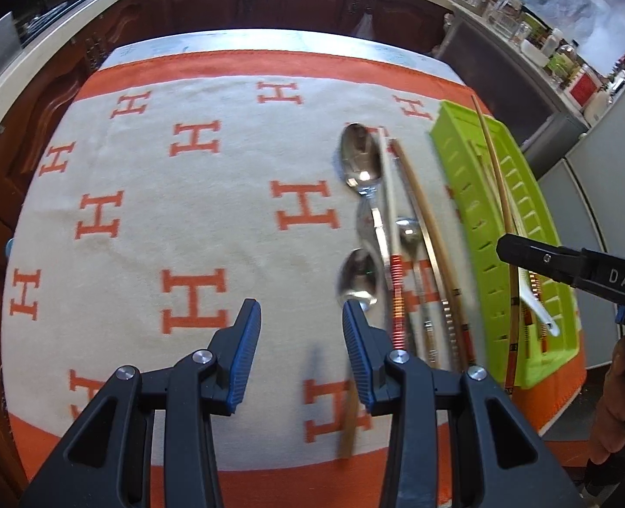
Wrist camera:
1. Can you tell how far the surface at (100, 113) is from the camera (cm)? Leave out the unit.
20.5
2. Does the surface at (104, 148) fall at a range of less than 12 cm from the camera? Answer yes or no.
no
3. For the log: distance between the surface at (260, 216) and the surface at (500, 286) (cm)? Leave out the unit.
20.4
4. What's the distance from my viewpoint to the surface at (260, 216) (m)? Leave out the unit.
0.197
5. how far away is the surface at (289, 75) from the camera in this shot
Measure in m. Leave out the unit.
0.273
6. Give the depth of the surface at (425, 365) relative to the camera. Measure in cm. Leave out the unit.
7.6
